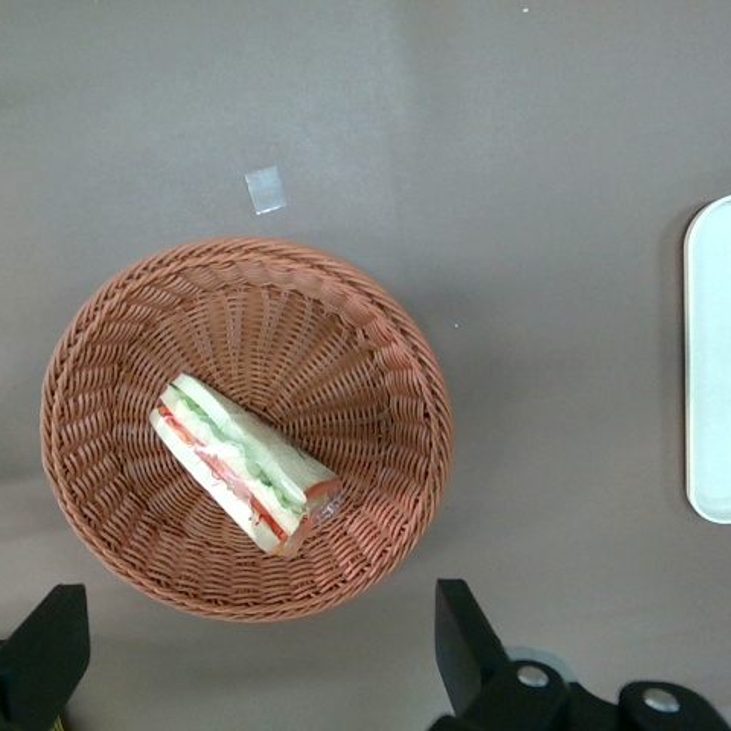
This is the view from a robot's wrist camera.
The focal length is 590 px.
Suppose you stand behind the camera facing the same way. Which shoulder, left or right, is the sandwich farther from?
Right.

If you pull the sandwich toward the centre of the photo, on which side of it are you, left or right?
Right.

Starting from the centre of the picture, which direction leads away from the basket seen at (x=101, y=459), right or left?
Right.

